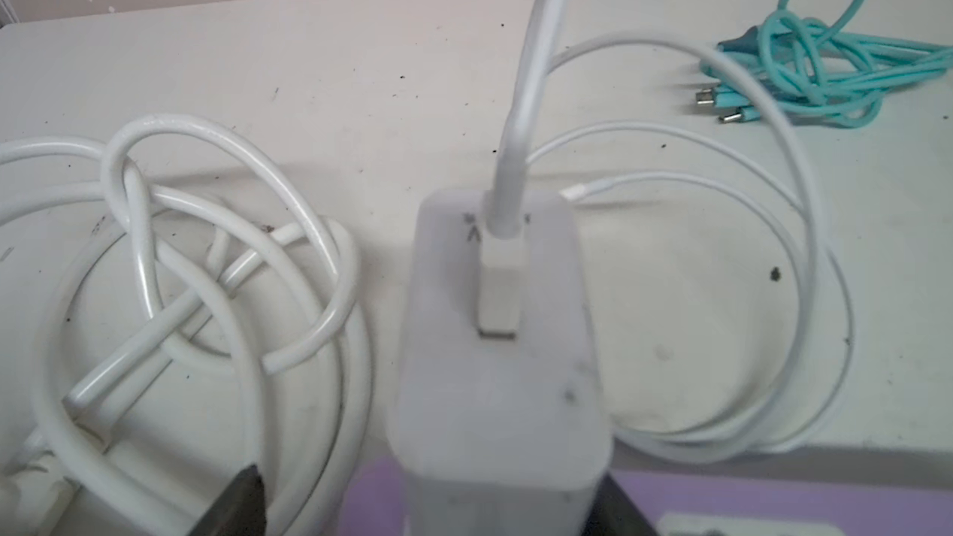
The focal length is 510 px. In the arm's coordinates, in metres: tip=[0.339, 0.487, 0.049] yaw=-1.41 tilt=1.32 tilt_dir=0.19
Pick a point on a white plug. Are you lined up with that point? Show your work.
White plug: at (497, 383)
Going straight down, the gripper lands at: (421, 491)
Offset right in the image ≈ 0.015 m
Offset up in the image ≈ -0.002 m
Image right, in the arm's axes = (cos(yaw), sin(yaw)) = (cos(-1.41), sin(-1.41)) = (0.160, -0.987)
Image up, in the arm's axes = (-sin(yaw), cos(yaw)) = (0.987, 0.160)
Move = offset right · image right + offset up · image up = 0.015 · (0.160, -0.987) + (-0.002) · (0.987, 0.160) = (0.000, -0.015) m
New position = tip + move = (0.339, 0.487) + (0.000, -0.015) = (0.339, 0.472) m
Length of the move = √(0.000² + (-0.015)²) = 0.015 m
Lined up (within 0.02 m)? 0.015 < 0.02, so yes
